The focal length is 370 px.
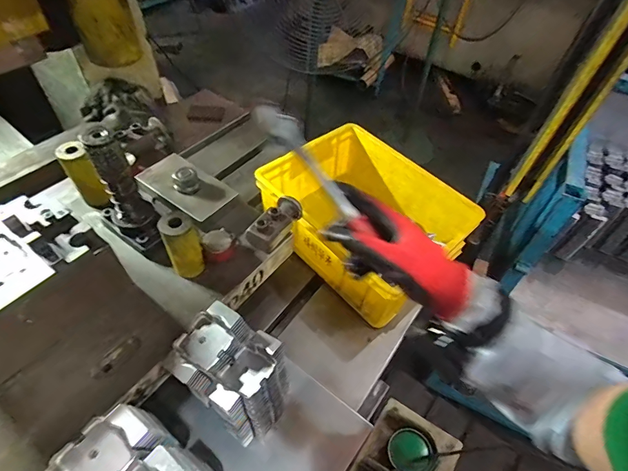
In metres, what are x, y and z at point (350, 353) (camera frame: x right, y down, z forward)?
(0.061, 0.195, 0.615)

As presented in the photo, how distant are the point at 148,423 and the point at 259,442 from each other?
0.627ft

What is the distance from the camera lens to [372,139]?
0.766 m

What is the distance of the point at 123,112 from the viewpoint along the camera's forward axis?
0.811m

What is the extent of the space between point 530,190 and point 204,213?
2.155ft

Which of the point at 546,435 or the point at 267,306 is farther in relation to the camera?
the point at 267,306

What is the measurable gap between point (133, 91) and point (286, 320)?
2.006 ft

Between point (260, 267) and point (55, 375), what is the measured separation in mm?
274

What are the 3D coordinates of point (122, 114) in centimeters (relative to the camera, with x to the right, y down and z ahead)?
(-40.5, -25.7, 81.0)

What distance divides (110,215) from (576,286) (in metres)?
1.224

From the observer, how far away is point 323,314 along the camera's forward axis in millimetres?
645

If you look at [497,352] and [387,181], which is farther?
[387,181]

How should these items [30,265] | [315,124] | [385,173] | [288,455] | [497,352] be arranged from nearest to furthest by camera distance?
[497,352] → [30,265] → [288,455] → [385,173] → [315,124]

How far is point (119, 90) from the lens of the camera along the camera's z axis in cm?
83.1

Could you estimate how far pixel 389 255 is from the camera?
0.339 metres

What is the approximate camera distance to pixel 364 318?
63.5 centimetres

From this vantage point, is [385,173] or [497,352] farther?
[385,173]

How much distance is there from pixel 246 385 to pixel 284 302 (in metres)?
0.264

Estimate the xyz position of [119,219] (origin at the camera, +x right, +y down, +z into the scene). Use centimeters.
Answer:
(-27.0, -2.3, 53.0)

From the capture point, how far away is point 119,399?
16.96 inches

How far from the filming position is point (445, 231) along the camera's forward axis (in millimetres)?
736

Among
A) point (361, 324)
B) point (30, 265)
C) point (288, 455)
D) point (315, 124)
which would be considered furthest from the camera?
point (315, 124)

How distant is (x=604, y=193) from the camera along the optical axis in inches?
42.68
